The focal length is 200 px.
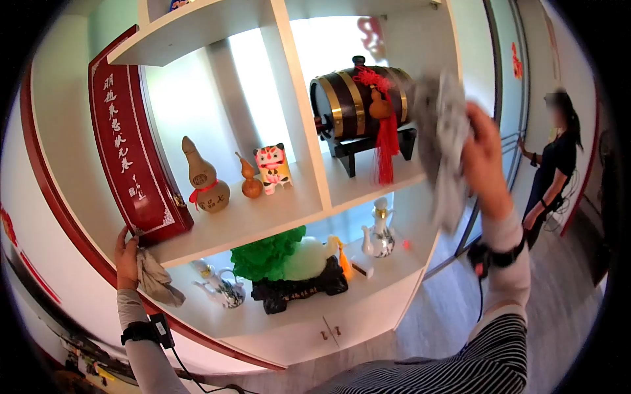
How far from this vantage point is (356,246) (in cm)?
79.6

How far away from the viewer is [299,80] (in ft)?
0.744

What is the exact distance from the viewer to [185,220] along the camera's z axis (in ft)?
1.235

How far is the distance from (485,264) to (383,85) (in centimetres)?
34.2

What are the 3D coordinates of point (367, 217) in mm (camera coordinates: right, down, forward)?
(226, 71, 762)

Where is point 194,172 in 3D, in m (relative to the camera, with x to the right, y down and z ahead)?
(-0.233, -0.055, 0.363)

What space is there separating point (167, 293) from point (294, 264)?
0.327 m

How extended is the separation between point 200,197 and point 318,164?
266 millimetres

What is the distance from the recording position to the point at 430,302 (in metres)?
1.244

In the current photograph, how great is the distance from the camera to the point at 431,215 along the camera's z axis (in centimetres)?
25.3

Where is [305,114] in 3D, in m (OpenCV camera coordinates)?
(-0.004, -0.112, 0.252)

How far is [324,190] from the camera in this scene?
330mm

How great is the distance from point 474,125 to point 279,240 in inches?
17.96

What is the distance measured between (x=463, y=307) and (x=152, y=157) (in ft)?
6.328

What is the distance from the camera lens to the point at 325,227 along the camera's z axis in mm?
724

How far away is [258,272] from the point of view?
19.02 inches

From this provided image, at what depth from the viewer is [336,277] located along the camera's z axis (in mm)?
600
